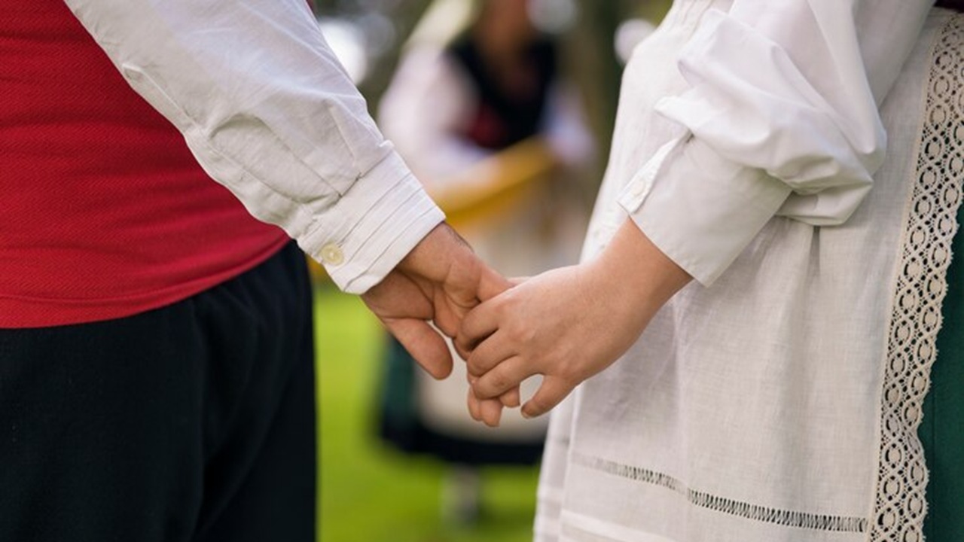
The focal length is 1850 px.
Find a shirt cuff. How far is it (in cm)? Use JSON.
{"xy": [700, 205], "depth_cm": 121.9}
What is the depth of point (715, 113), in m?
1.205
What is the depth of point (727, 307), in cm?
124.8
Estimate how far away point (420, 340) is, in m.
1.351
